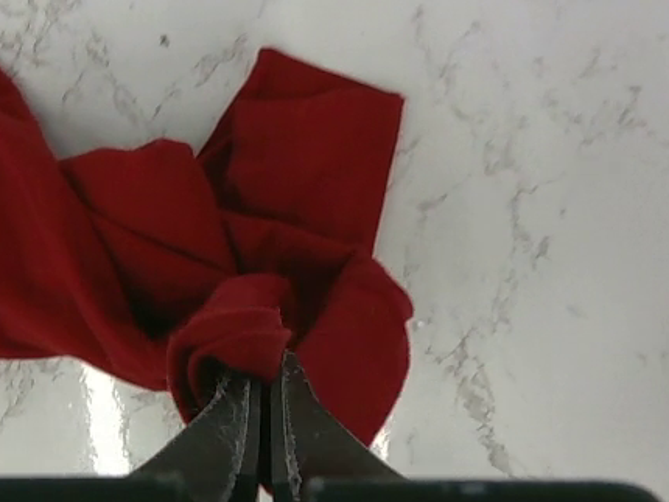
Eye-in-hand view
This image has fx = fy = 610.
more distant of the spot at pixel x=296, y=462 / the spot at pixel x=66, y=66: The spot at pixel x=66, y=66
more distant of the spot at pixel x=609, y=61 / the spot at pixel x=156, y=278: The spot at pixel x=609, y=61
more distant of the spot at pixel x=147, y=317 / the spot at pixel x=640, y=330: The spot at pixel x=640, y=330
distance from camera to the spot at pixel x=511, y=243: 35.0 cm
